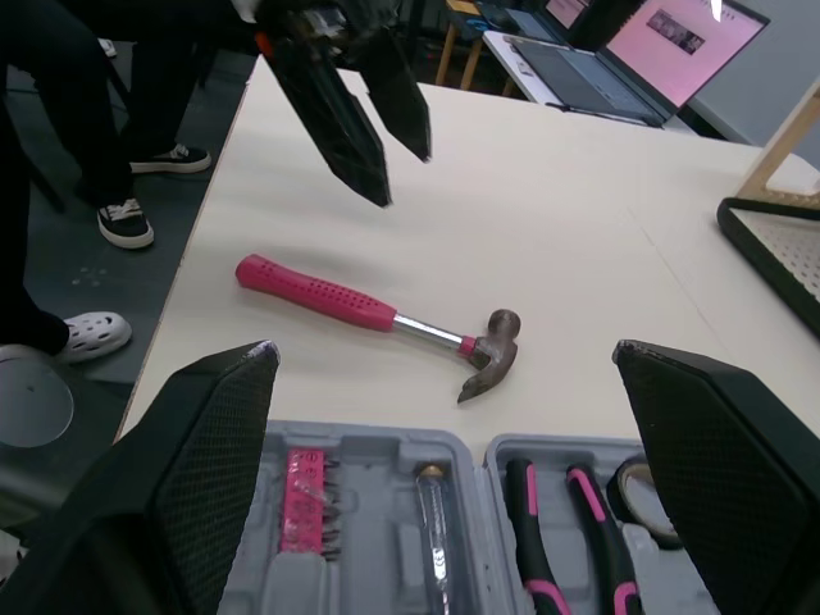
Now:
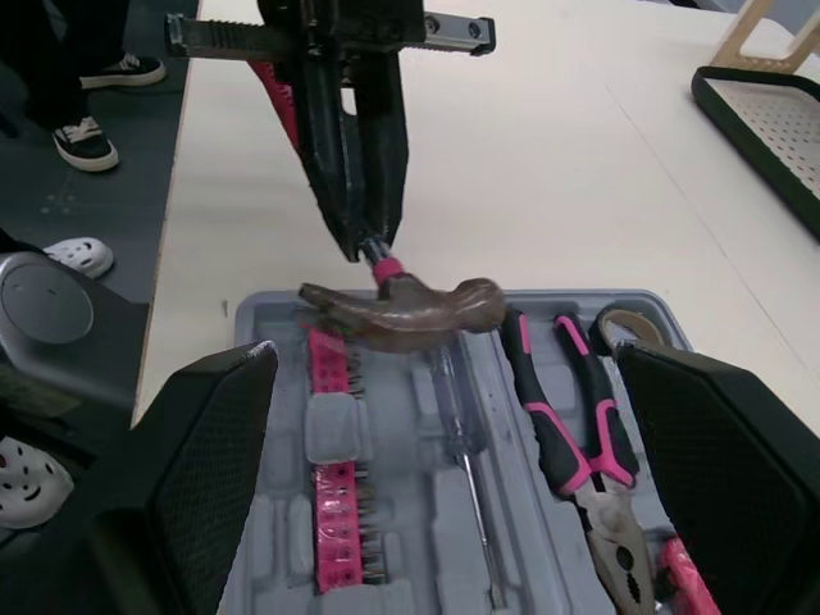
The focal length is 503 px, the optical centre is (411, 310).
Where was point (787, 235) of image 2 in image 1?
out of view
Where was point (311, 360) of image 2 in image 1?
[284, 505]
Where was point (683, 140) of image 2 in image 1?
[710, 269]
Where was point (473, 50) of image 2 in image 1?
moved
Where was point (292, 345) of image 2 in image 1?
[268, 481]
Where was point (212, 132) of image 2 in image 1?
[225, 236]
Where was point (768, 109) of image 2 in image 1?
[798, 243]
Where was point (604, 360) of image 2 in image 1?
[623, 528]
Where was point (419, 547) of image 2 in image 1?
out of view
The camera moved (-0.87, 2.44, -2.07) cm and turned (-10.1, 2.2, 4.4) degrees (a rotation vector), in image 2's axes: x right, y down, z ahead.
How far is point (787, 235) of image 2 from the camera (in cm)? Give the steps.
Same point in image 1: out of view, so can't triangulate
Estimated depth ≈ 41.0 cm
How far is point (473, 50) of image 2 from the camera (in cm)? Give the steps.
Same point in image 1: it moved, so can't triangulate
Estimated depth ≈ 19.9 cm
